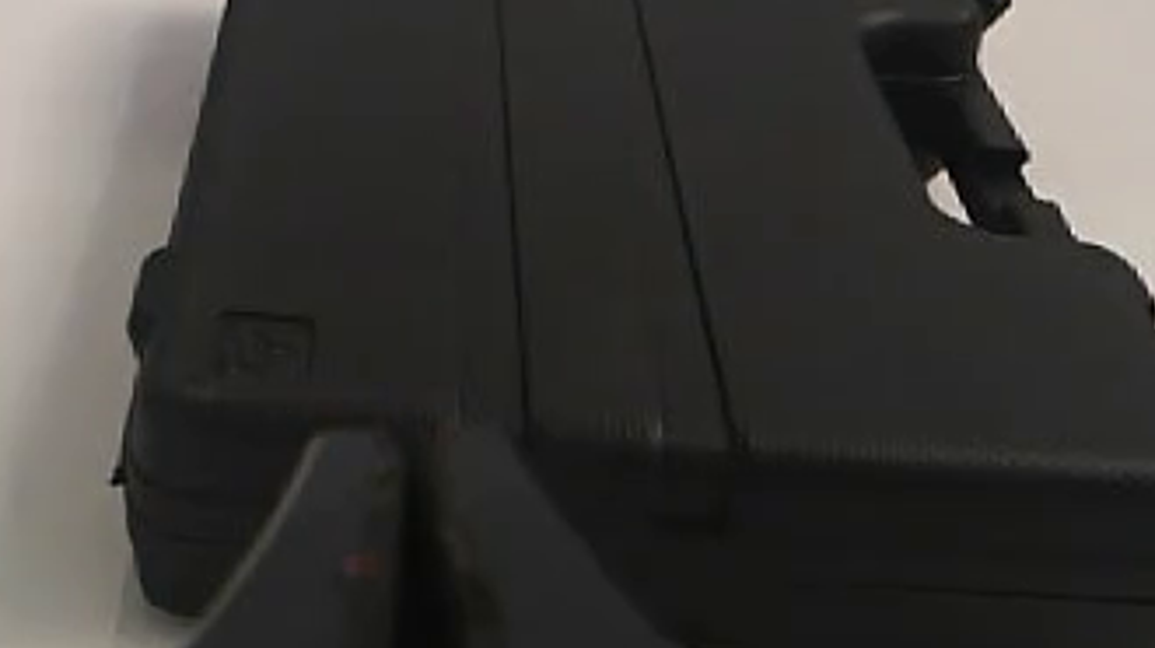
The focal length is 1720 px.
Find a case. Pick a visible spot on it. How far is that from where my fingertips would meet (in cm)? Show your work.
Where the fingertips would meet: at (417, 623), depth ≈ 12.0 cm
Case: at (558, 169), depth ≈ 39.0 cm
Ahead = object depth − fingertip depth = 39.0 − 12.0 = 27.0 cm
Right of the fingertips ≈ 3.6 cm
Down from the fingertips ≈ -3.0 cm
Total distance = √(ahead² + right² + down²) = √(27.0² + 3.6² + (-3.0)²) = 27.4 cm
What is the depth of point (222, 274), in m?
0.349
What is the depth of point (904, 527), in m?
0.322
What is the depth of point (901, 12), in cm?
47.5
